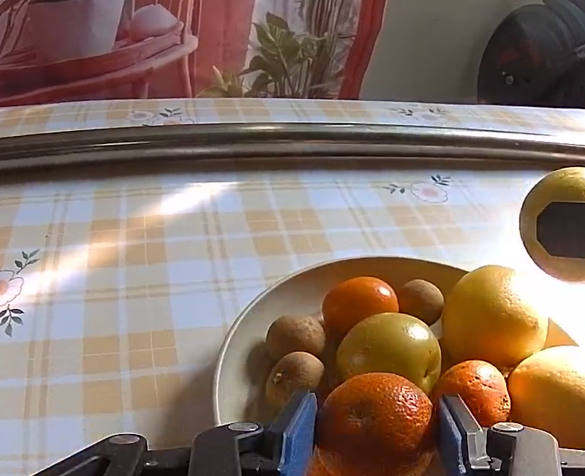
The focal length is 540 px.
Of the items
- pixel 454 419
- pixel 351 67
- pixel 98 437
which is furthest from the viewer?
pixel 351 67

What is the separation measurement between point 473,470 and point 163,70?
772mm

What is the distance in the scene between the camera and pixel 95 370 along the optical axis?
24.9 centimetres

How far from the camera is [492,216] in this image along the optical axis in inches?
15.99

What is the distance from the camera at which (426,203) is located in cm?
40.8

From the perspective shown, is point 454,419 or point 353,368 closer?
point 454,419

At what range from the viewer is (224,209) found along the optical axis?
1.217 feet

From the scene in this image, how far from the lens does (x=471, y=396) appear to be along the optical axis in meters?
0.209

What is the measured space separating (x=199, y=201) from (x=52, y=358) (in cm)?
16.1

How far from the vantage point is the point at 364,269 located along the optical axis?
0.296m

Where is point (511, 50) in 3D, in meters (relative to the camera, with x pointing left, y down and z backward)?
(-0.593, -0.536, -1.362)

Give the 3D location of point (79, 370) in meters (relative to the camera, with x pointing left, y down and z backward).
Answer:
(0.107, 0.062, -0.248)

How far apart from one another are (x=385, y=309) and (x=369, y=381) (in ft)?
0.385

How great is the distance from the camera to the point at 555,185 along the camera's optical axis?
0.176 meters

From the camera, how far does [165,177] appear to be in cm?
39.4

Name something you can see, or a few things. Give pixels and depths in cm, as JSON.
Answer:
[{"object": "heaped plate", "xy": [238, 357], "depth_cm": 24.1}, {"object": "orange", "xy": [376, 431], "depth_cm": 13.2}]

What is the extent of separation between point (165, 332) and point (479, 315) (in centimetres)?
15.9

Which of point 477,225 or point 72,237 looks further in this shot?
point 477,225
